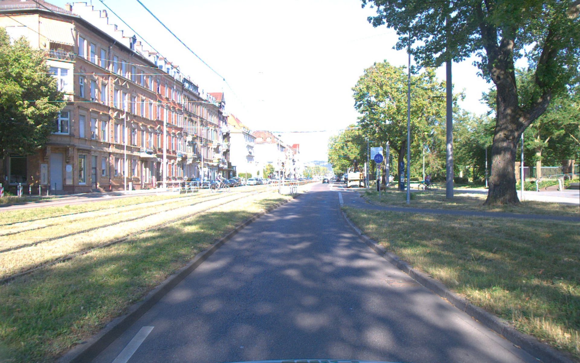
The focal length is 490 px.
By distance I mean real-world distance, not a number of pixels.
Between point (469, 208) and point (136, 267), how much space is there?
1559 centimetres

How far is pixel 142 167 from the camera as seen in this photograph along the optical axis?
63.0m

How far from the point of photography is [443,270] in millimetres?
7731

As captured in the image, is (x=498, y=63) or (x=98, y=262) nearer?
(x=98, y=262)

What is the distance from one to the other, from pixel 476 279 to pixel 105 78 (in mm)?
52663

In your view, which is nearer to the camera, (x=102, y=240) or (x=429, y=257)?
(x=429, y=257)

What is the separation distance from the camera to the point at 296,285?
720 cm

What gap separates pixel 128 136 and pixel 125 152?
2.27m

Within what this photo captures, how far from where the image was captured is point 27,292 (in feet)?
17.9

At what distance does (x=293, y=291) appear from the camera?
6842mm

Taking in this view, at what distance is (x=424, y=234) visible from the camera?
12.5m

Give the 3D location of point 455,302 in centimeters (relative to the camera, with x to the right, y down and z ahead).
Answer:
(210, 153, 635)

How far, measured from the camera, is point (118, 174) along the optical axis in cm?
5574

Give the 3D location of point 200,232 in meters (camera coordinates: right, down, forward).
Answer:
(-2.26, 1.23, 11.72)

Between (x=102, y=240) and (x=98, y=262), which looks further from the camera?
(x=102, y=240)

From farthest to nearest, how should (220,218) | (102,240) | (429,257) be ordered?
(220,218) > (102,240) > (429,257)

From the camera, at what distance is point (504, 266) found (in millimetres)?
7863

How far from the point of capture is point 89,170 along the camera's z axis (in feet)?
161

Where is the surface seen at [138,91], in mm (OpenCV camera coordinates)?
(-19675, -10425, 61463)

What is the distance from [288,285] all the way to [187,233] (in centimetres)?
476

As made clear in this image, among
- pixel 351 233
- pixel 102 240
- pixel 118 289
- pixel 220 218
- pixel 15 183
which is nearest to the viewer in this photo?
pixel 118 289

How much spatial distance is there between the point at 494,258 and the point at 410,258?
143cm

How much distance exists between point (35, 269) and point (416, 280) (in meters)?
5.77
